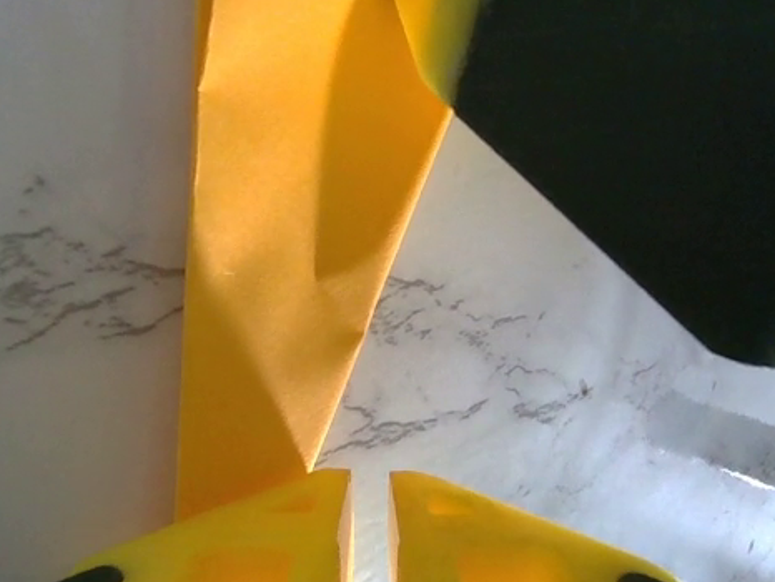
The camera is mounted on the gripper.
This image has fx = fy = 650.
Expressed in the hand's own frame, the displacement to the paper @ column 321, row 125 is 7 mm left, 51 mm up and 16 mm forward.
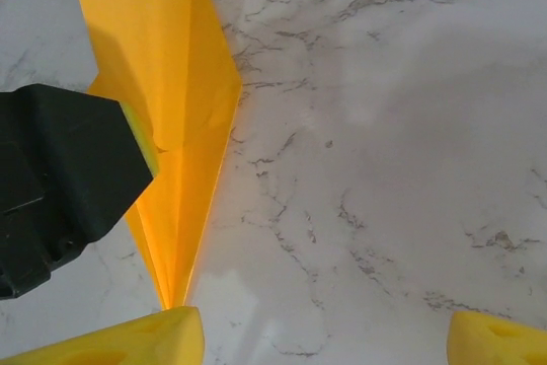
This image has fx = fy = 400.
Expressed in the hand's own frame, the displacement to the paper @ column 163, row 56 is 95 mm left, 39 mm up and 166 mm forward.
